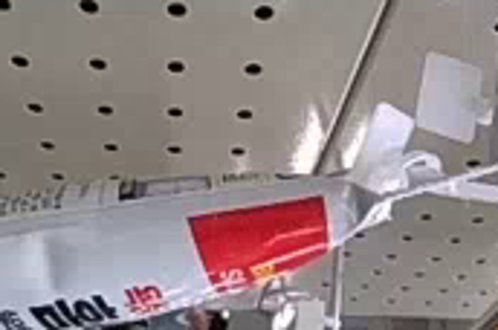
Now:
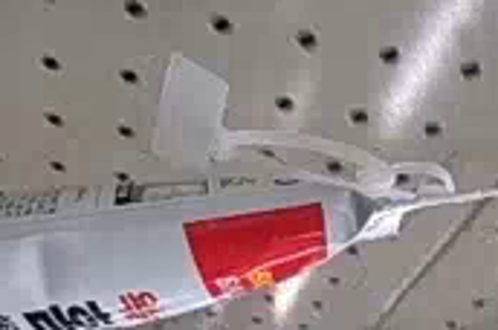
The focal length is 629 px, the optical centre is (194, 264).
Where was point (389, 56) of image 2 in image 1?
out of view
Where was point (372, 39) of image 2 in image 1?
out of view
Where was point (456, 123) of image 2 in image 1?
out of view
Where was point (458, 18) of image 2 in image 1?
out of view
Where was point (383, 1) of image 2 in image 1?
out of view
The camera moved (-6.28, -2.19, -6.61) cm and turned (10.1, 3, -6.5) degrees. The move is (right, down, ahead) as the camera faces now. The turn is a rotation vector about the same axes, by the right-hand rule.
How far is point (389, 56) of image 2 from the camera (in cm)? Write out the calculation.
Same point in image 1: out of view, so can't triangulate
Depth by eye ≈ 21.8 cm
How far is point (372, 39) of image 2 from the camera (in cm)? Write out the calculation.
Same point in image 1: out of view, so can't triangulate
Depth by eye ≈ 21.0 cm
